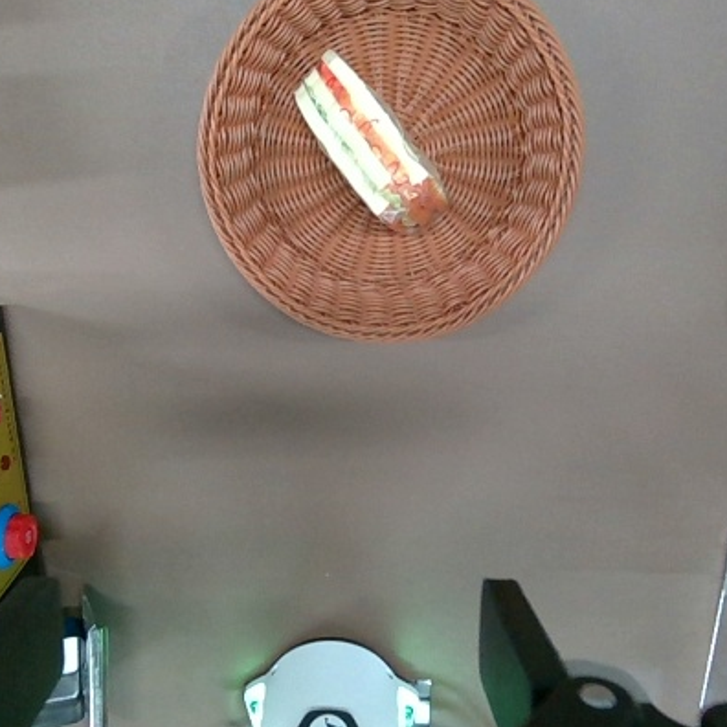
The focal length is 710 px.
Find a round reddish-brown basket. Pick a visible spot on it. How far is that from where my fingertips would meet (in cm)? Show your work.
Where the fingertips would meet: at (277, 590), depth ~ 16.3 cm
Round reddish-brown basket: at (511, 116), depth ~ 56.7 cm
Forward = object depth - fingertip depth = 56.7 - 16.3 = 40.4 cm
Right of the fingertips ~ 15.7 cm
Down from the fingertips ~ -24.9 cm
Distance = sqrt(forward**2 + right**2 + down**2) = sqrt(40.4**2 + 15.7**2 + (-24.9)**2) = 50.0 cm
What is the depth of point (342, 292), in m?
0.61
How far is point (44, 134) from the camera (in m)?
0.60
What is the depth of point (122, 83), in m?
0.59
